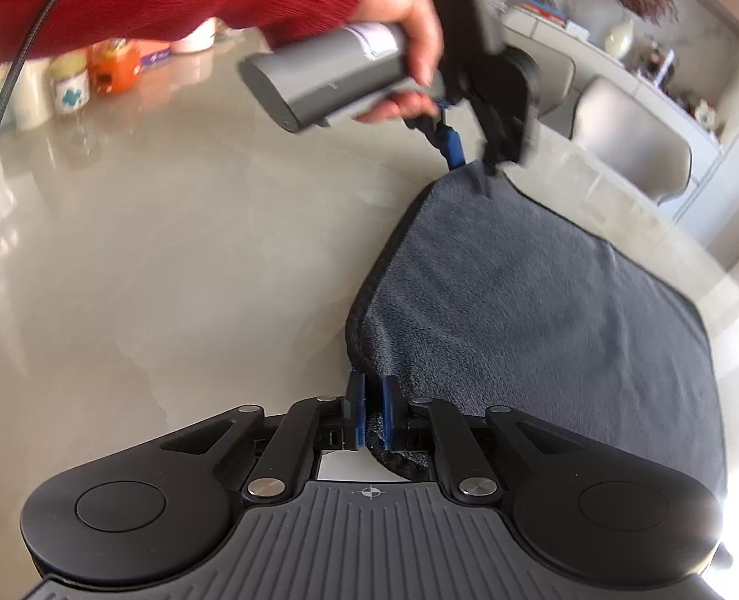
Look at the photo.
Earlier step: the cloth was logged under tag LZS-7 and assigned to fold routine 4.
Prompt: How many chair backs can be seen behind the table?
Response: Two chair backs can be seen.

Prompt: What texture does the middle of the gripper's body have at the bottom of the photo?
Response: It has a row of raised, roughly parallel ridges.

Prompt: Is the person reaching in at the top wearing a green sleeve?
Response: No, the sleeve is red.

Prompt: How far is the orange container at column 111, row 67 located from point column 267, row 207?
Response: about 328 millimeters

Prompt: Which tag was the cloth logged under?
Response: The cloth was logged under tag LZS-7.

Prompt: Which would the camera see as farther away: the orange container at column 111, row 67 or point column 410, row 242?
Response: the orange container at column 111, row 67

